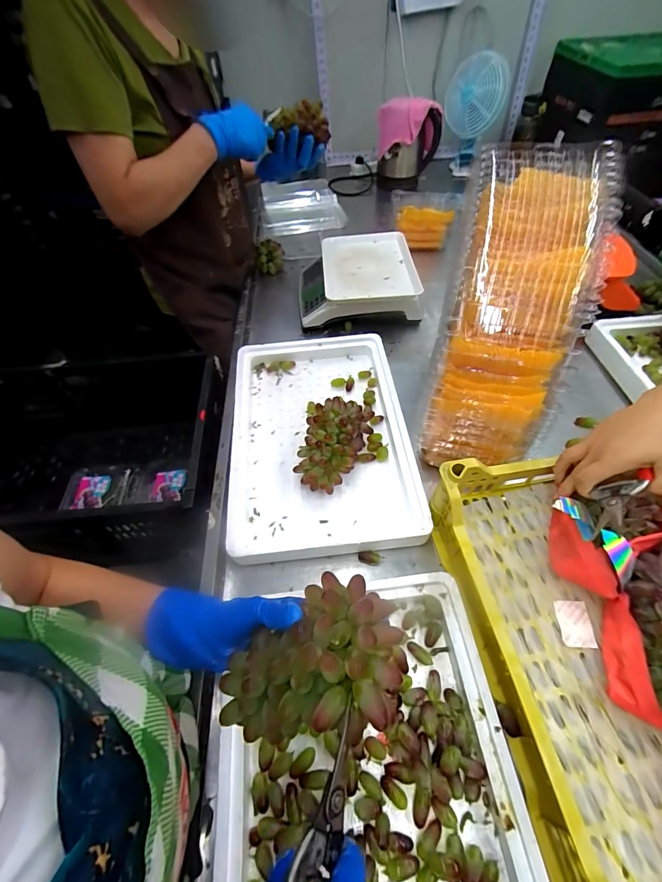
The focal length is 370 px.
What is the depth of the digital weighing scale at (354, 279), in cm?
89.9
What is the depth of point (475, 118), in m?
1.137
